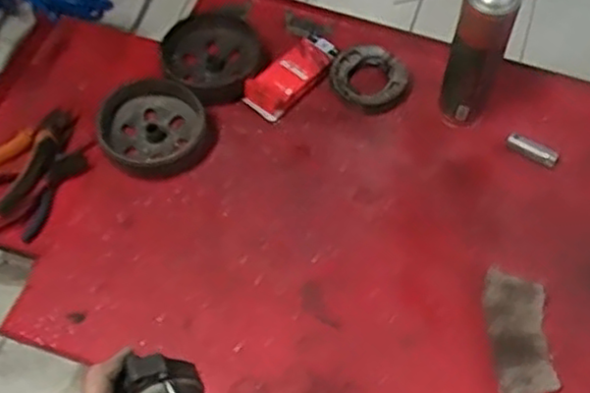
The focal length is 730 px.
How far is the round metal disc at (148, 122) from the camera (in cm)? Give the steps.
Endpoints: (95, 128), (213, 128)
Actual span: about 14.7 cm
Span in the image = 213 - 95 = 118 px
Depth = focal length * actual span / span in the image = 730 * 14.7 / 118 = 90.9 cm
